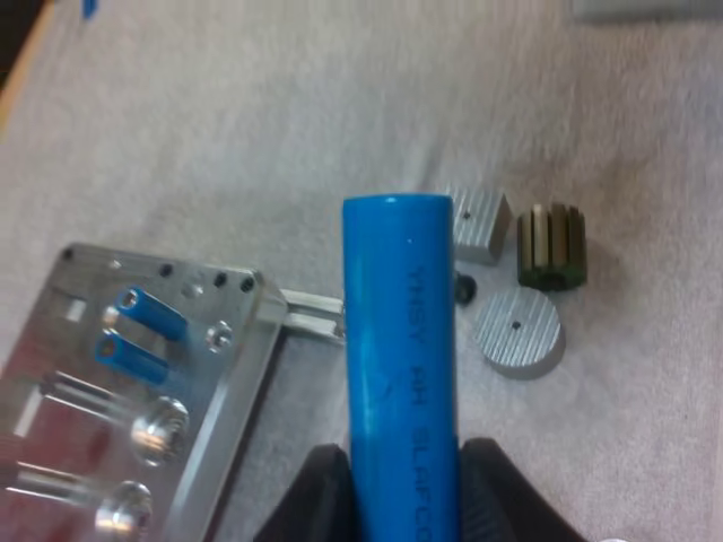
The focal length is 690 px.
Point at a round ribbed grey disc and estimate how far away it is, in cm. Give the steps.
Location: (517, 335)
Edge pixels: (504, 290), (533, 377)
Span in the image = √((533 - 504)² + (377 - 290)²) = 92 px
Real span ≈ 5.4 cm
Distance = focal length · real span / span in the image = 690 · 5.4 / 92 = 40.5 cm
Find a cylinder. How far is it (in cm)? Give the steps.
Location: (398, 236)
Edge pixels: (348, 369), (454, 367)
Span in the image = √((454 - 348)² + (369 - 367)²) = 106 px
Real span ≈ 1.3 cm
Distance = focal length · real span / span in the image = 690 · 1.3 / 106 = 8.5 cm
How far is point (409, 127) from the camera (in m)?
0.503
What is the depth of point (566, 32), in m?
0.488
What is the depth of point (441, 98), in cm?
50.4
